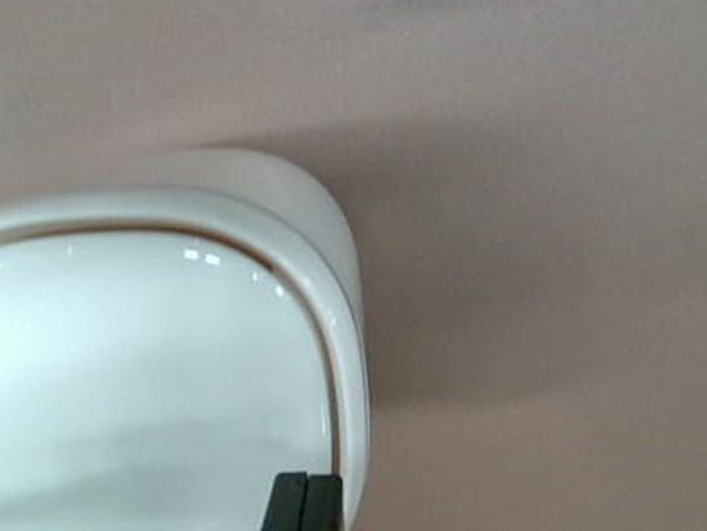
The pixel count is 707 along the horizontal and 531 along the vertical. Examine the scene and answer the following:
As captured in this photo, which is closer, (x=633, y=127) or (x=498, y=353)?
(x=633, y=127)

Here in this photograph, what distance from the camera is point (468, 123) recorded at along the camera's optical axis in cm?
28.2

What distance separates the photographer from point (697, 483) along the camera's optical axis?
0.33m

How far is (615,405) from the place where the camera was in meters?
0.32

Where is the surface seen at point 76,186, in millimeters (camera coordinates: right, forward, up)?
(-118, 295, 33)

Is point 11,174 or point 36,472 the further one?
point 11,174

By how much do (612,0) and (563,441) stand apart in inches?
7.67

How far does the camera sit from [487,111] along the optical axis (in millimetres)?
280

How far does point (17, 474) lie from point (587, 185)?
0.23 meters

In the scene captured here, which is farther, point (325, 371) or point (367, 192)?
point (367, 192)

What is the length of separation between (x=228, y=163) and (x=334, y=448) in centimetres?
13.0

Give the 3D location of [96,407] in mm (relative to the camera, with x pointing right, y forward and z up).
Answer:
(-68, 183, -37)

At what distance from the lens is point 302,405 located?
0.591 feet

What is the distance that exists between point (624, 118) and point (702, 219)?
5.6 centimetres

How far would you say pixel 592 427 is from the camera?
32.4cm

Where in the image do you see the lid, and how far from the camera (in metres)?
(116,385), 0.181 metres

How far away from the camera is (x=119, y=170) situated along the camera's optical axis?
0.955 feet

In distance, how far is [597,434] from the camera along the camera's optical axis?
32.5cm
